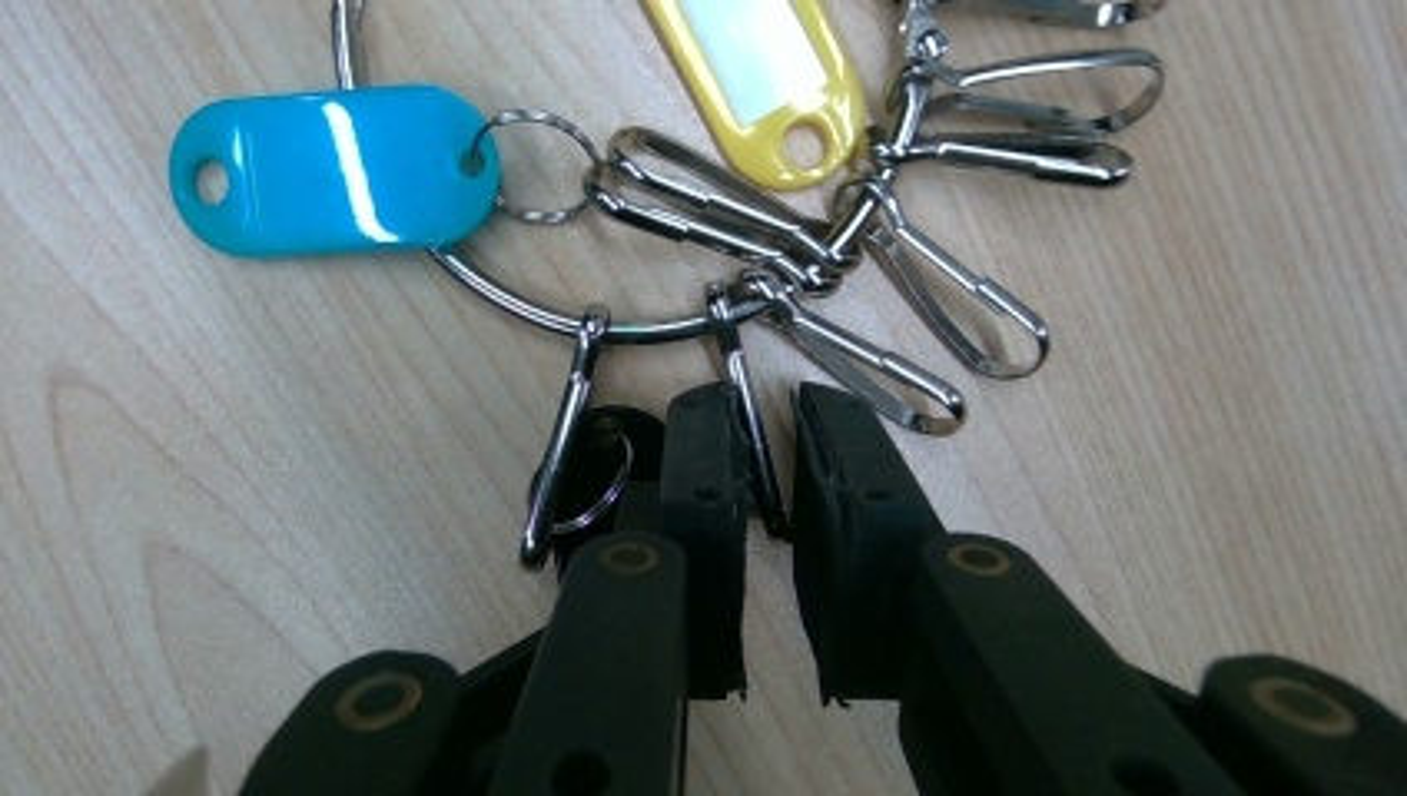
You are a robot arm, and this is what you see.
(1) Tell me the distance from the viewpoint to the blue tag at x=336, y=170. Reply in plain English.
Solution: Maybe 9.7 cm.
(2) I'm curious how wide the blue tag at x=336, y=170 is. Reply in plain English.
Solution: 2.0 cm or so.
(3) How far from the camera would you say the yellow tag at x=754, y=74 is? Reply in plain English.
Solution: The camera is 10.3 cm from the yellow tag at x=754, y=74.
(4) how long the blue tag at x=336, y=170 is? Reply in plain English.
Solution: close to 4.6 cm
